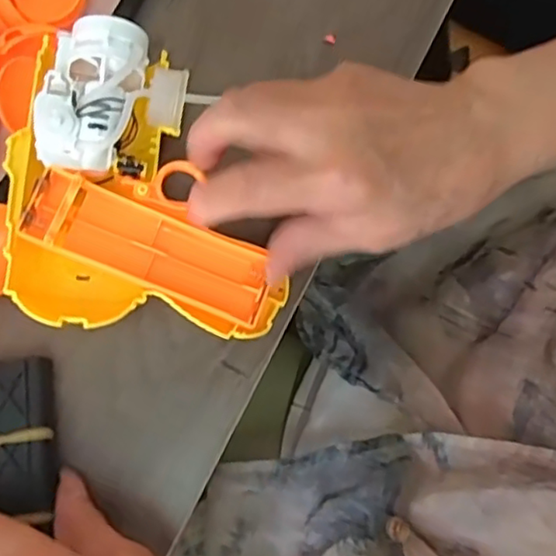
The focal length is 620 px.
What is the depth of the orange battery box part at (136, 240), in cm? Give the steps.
Edge pixels: (43, 172), (284, 296)
Real size: about 12.1 cm
Size in pixels = sqrt((284 - 43)^2 + (296 - 172)^2) = 271 px
Depth = focal length * real size / size in pixels = 620 * 12.1 / 271 = 27.7 cm
